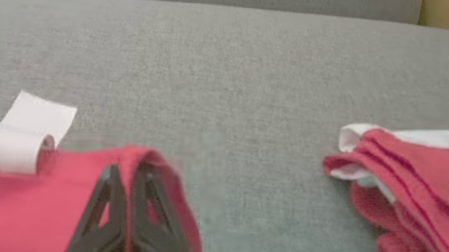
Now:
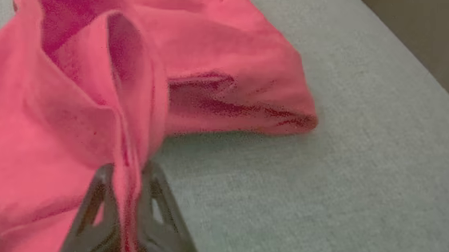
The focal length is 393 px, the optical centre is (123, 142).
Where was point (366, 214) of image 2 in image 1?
out of view
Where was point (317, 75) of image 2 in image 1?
out of view
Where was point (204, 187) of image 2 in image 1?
out of view
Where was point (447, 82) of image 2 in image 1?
out of view
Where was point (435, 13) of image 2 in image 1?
out of view
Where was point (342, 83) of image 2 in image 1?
out of view
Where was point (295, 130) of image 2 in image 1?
out of view
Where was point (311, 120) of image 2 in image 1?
out of view
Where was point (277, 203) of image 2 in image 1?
out of view
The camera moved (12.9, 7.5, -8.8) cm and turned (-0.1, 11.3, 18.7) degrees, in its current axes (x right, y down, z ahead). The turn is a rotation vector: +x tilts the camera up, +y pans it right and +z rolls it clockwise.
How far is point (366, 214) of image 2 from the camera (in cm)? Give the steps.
Same point in image 1: out of view, so can't triangulate
Depth ~ 20.1 cm
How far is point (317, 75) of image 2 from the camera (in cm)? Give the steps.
Same point in image 1: out of view, so can't triangulate
Depth ~ 26.0 cm
